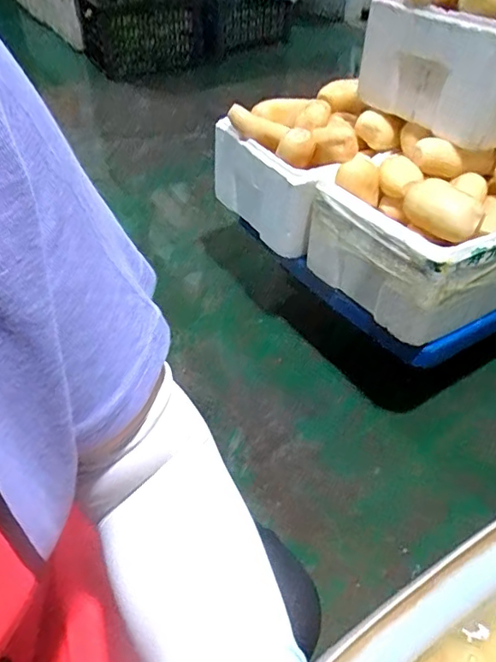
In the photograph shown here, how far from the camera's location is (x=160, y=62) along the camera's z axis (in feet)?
7.635

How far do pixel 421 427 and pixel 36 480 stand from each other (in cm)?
90.9

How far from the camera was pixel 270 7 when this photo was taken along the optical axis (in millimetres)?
2412

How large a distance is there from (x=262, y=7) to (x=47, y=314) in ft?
8.844

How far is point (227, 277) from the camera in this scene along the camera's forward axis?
133.5cm

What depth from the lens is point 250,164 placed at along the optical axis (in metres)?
1.022

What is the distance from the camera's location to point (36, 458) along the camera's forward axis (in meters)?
0.252

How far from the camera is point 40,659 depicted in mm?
384

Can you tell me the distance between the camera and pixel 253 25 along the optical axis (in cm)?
248.3

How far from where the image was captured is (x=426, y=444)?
101.6 cm

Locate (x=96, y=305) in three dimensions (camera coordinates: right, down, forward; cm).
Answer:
(-7.5, -1.2, 25.7)

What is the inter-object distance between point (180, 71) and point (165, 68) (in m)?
0.069

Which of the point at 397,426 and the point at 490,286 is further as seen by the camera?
the point at 397,426

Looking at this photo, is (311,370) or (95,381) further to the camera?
(311,370)

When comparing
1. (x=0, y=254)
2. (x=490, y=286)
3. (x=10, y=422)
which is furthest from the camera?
(x=490, y=286)

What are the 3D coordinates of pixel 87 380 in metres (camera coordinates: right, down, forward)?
(-0.079, 0.024, 0.259)

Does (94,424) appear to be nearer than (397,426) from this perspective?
Yes

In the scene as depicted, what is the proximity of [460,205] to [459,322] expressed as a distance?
201mm

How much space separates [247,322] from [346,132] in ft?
1.635

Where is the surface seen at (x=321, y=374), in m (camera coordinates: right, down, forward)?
(0.159, 0.094, 1.138)

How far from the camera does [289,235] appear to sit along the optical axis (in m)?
1.010

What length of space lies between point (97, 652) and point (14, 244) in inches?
13.63

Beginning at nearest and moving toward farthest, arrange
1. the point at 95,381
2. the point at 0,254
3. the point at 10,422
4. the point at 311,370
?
the point at 0,254
the point at 10,422
the point at 95,381
the point at 311,370
